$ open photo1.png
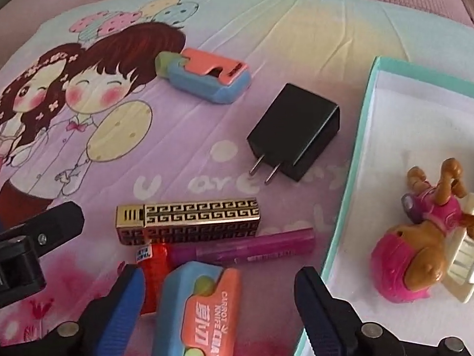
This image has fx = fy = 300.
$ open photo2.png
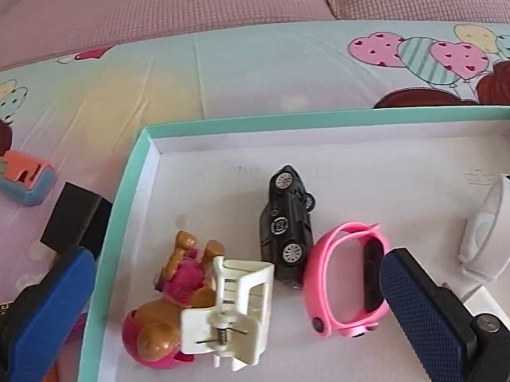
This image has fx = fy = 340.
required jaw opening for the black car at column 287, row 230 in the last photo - 3 centimetres
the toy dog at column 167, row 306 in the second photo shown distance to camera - 16 centimetres
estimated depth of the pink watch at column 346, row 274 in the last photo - 18 centimetres
